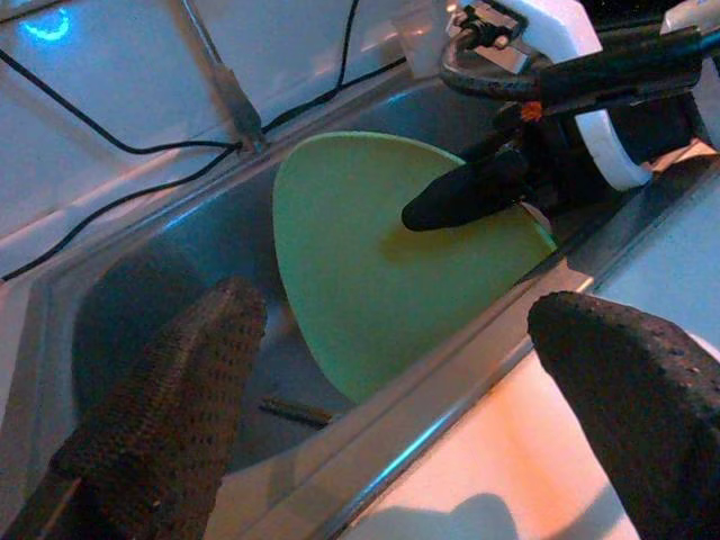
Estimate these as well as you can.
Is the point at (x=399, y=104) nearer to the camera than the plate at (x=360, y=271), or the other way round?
The nearer one is the plate at (x=360, y=271).

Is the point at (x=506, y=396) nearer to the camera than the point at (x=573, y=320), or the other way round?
The nearer one is the point at (x=573, y=320).

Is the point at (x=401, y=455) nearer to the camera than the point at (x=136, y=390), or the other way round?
The nearer one is the point at (x=136, y=390).

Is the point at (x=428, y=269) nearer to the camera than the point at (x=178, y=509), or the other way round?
The nearer one is the point at (x=178, y=509).

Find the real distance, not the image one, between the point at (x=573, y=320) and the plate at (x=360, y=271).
Approximately 9.8 in.

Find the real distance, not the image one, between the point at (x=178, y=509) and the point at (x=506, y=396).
Roughly 4.4 in in a straight line.

